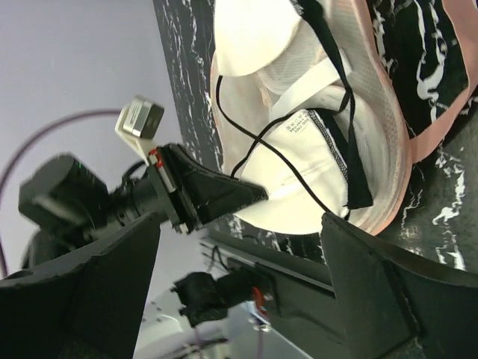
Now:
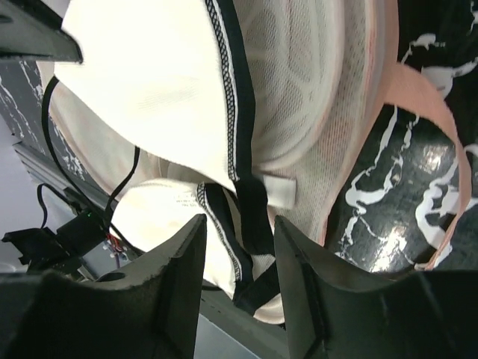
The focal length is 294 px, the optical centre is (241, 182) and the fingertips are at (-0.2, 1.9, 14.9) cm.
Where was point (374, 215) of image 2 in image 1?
[445, 92]
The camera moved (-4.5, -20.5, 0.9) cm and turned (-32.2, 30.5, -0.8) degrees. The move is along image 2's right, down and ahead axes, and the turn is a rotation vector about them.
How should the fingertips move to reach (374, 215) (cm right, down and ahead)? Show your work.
In image 1: (445, 92)
Lens distortion: small
With the camera's turn undone = (445, 92) rotated by (32.2, -30.5, 0.8) degrees = (297, -100)
Shift in y = -100 - 215 = -315 px
Pixels from centre = -100 - 182 = -282 px
Depth = (focal length * move down - pixels from centre * move ahead) / shift = (294 * (-20.5) - (-282) * 0.9) / (-315) = (-6027 - (-253.8)) / (-315) = -5773.2 / (-315) = 18.3 cm
Right of the camera = (x - centre x) * depth / focal length = (374 - 241) * 18.3 / 294 = 8.3 cm
Down from the camera = (y - centre y) * depth / focal length = (215 - 182) * 18.3 / 294 = 2.1 cm
From the fingertips = (right, down, depth) - fingertips = (8.3, 2.1, 18.3) - (-0.2, 1.9, 14.9) = (8.5, 0.2, 3.4) cm
Would the fingertips close on that exact spot? no
